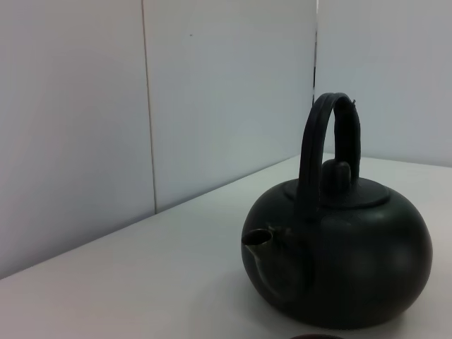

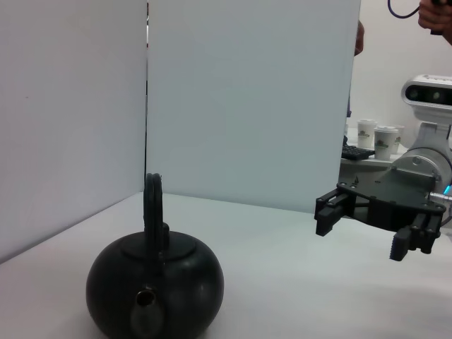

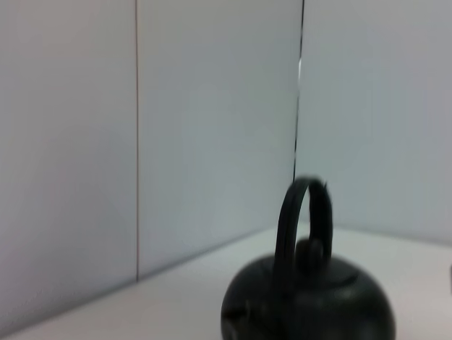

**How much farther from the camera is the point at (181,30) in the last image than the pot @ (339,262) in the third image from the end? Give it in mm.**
301 mm.

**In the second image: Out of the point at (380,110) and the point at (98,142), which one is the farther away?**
The point at (380,110).

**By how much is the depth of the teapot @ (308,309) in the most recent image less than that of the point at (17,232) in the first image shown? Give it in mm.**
96 mm.

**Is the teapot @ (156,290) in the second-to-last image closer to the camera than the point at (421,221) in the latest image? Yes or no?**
Yes.

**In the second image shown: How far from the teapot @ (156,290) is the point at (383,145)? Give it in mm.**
Approx. 1626 mm.

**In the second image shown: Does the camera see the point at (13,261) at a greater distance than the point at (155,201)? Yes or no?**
Yes.

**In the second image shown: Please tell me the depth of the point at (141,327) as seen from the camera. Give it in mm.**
Approx. 355 mm.

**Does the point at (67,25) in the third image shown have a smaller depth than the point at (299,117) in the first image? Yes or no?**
Yes.

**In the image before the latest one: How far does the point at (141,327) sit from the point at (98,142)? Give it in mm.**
Approx. 454 mm.

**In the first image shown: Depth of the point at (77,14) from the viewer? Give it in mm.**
Approx. 410 mm.

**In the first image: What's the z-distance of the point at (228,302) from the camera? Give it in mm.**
Approx. 333 mm.

